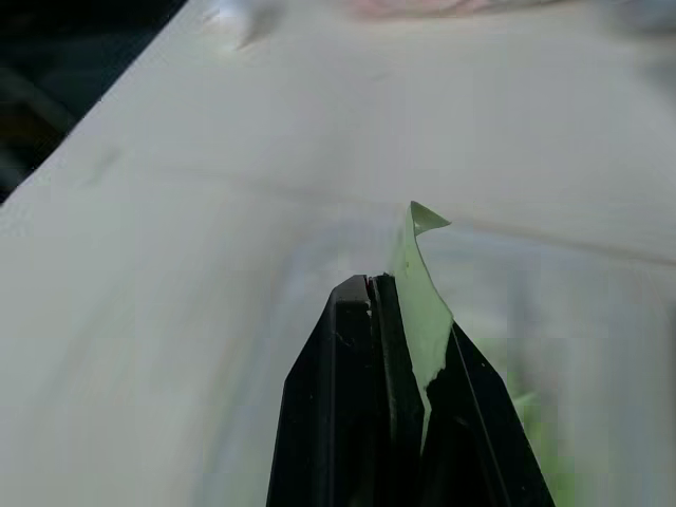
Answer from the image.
- depth at the green note seen at (420,301): 7.3 cm
- depth excess of point (109,334) over point (568,355): 5.4 cm
- farthest of point (439,405) and point (513,314): point (513,314)
- point (274,56) z distance from camera: 39.5 cm
- spatial distance the green note seen at (420,301) to point (304,424): 2.8 cm
- farther item, point (473,16) vs point (304,424): point (473,16)
